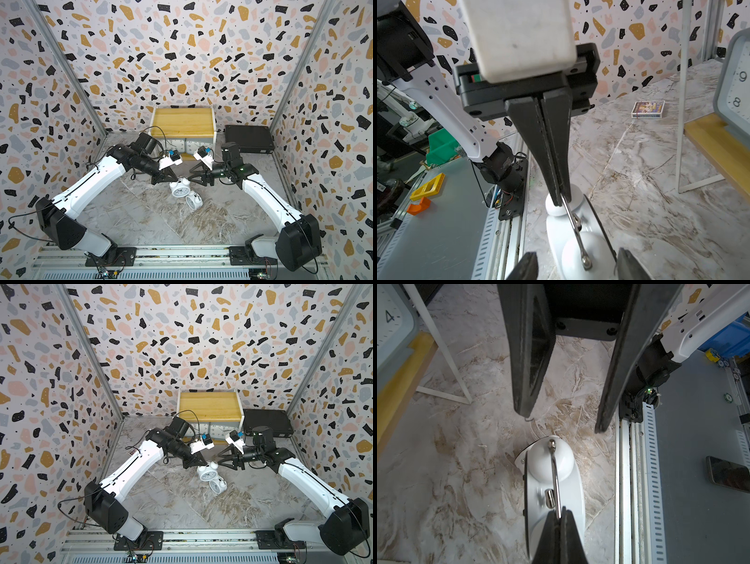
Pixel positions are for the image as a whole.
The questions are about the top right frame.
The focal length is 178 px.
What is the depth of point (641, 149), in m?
0.48
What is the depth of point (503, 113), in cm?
12.4
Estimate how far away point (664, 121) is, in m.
0.51
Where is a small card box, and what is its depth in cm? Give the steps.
Position in the image: (647, 110)
Endpoints: (632, 109), (662, 109)
Span in pixels = 662 - 632 = 30 px
Real span ~ 8.8 cm
Distance = focal length * real span / span in pixels = 178 * 8.8 / 30 = 52.2 cm
